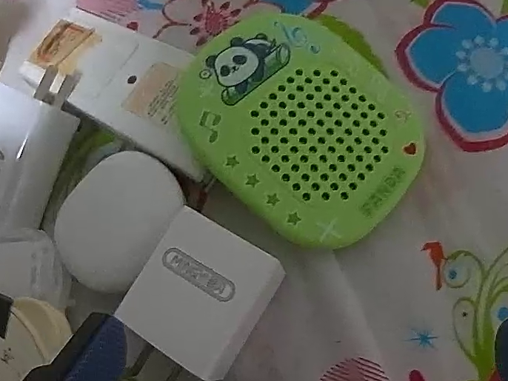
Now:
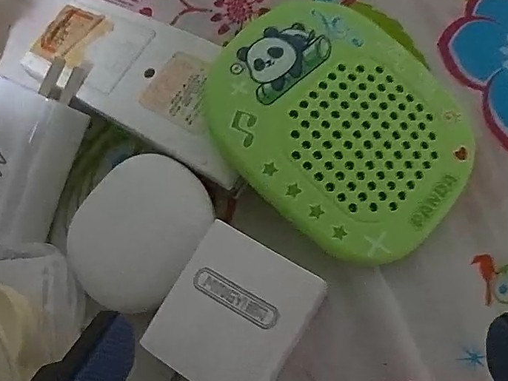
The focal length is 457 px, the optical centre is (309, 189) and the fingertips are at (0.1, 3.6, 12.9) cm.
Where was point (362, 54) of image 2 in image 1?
[319, 60]
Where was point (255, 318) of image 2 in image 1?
[215, 292]
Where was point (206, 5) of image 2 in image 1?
[186, 20]
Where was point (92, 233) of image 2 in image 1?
[75, 220]
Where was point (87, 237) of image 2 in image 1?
[70, 224]
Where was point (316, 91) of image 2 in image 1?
[275, 93]
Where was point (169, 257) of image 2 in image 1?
[142, 239]
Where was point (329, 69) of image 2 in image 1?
[287, 74]
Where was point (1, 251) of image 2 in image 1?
out of view
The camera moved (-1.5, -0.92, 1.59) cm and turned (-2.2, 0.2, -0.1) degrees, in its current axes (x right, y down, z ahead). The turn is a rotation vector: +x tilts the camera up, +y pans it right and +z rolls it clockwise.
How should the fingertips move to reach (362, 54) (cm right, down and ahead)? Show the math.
In image 1: (319, 60)
Lens distortion: small
With the camera's turn undone = (319, 60) rotated by (2.2, -0.2, 0.1) degrees = (318, 41)
Disparity in x = 318 − 362 = -44 px
Pixels from centre = 318 − 309 = 9 px
Depth = (focal length × move right − pixels from centre × move ahead) ÷ disparity = (457 × (-1.5) − 9 × 1.59) ÷ (-44) = (-685.5 − 14.31) ÷ (-44) = -699.81 ÷ (-44) = 15.9 cm
Right of the camera ≈ 1.9 cm
Down from the camera ≈ -4.9 cm
Offset = (right, down, depth) − fingertips = (1.9, -4.9, 15.9) − (0.1, 3.6, 12.9) = (1.8, -8.5, 3.0) cm
Between the fingers? no
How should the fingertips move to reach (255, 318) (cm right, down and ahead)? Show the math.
In image 1: (215, 292)
Lens distortion: small
With the camera's turn undone = (215, 292) rotated by (2.2, -0.2, 0.1) degrees = (214, 274)
Disparity in y = 274 − 318 = -44 px
Pixels from centre = 274 − 189 = 85 px
Depth = (focal length × move down − pixels from centre × move ahead) ÷ disparity = (457 × (-0.92) − 85 × 1.59) ÷ (-44) = (-420.44 − 135.15) ÷ (-44) = -555.59 ÷ (-44) = 12.6 cm
Right of the camera = (x − centre x) × depth ÷ focal length = (255 − 309) × 12.6 ÷ 457 = -1.5 cm
Down from the camera = (y − centre y) × depth ÷ focal length = (318 − 189) × 12.6 ÷ 457 = 3.6 cm
Offset = (right, down, depth) − fingertips = (-1.5, 3.6, 12.6) − (0.1, 3.6, 12.9) = (-1.6, 0.0, -0.3) cm
Between the fingers? yes
